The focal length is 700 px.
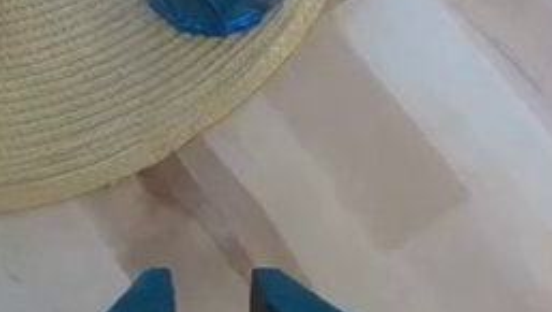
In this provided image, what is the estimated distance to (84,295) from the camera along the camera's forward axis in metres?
0.262

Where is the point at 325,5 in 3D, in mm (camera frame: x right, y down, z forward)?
(20, -65, 312)

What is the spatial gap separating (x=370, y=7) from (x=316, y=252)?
111 millimetres

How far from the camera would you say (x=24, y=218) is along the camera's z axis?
0.267m

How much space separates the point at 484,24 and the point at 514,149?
0.185 feet

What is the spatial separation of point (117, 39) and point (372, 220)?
0.129 m

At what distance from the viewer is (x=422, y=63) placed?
0.310m

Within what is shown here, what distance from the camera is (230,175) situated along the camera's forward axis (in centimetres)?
28.4

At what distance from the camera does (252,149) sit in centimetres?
28.9

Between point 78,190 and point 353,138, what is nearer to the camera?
point 78,190

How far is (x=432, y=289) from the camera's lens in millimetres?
281

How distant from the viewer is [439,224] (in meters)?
0.290

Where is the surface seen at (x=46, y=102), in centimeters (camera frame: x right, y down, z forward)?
(-9.6, -2.3, 28.0)

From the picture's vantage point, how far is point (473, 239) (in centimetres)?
29.0

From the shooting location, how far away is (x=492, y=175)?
11.77 inches

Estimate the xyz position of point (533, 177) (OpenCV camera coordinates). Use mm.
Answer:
(102, 9, 301)

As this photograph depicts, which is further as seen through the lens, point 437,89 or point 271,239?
point 437,89

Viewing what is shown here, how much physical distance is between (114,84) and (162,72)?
0.81 inches

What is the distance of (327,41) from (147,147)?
9.0cm

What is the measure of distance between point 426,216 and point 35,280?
157 mm
